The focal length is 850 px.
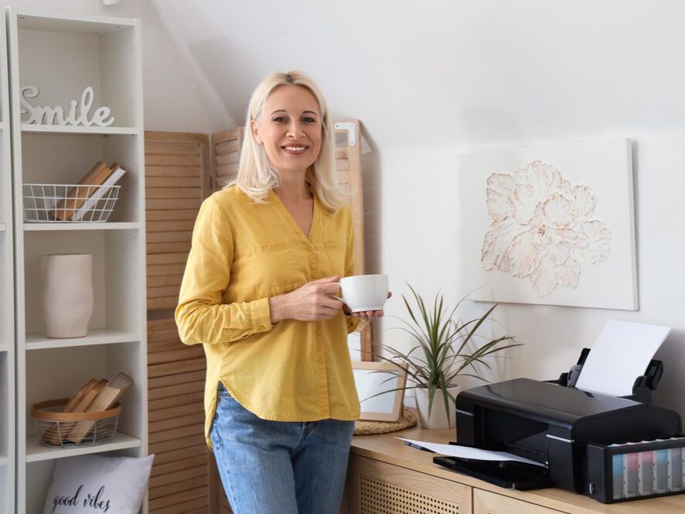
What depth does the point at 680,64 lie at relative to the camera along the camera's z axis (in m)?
2.04

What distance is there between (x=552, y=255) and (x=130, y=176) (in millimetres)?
1391

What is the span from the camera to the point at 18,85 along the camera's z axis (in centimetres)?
257

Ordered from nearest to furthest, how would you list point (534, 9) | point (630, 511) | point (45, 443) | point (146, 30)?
point (630, 511)
point (534, 9)
point (45, 443)
point (146, 30)

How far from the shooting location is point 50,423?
2716 millimetres

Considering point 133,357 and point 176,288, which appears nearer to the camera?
point 133,357

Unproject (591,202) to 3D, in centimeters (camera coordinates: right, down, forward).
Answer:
(69, -15, 236)

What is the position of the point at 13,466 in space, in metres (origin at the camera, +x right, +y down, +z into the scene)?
(-1.00, 0.64, 2.59)

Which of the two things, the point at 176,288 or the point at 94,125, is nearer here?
the point at 94,125

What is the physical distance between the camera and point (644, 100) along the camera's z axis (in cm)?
218

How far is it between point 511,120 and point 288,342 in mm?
1000

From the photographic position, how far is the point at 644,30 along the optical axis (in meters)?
2.04

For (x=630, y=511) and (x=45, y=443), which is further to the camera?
(x=45, y=443)

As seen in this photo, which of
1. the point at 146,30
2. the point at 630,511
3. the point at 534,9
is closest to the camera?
the point at 630,511

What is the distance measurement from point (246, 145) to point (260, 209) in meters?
0.18

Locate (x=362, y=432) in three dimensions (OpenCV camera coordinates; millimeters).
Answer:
(61, 536, 2586)

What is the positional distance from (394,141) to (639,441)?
4.59 feet

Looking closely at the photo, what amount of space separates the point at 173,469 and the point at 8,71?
163cm

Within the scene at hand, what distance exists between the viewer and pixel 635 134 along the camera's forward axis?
227 centimetres

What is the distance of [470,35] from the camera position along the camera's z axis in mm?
2390

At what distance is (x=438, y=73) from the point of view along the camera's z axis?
8.53 feet

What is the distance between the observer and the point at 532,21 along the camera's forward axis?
7.27 ft

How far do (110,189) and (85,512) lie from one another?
41.1 inches
